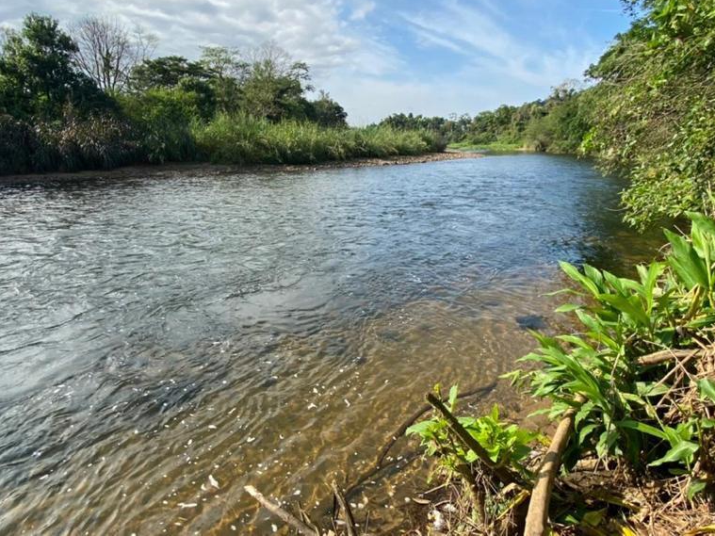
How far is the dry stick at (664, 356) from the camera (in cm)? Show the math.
Endpoints: (637, 361), (699, 350)
Actual size ~ 29.3 cm
Size in the image = sqrt((699 - 637)**2 + (361 - 350)**2) = 63 px
Focal length ~ 420 px
Depth = focal length * actual size / size in the image = 420 * 29.3 / 63 = 195.3 cm
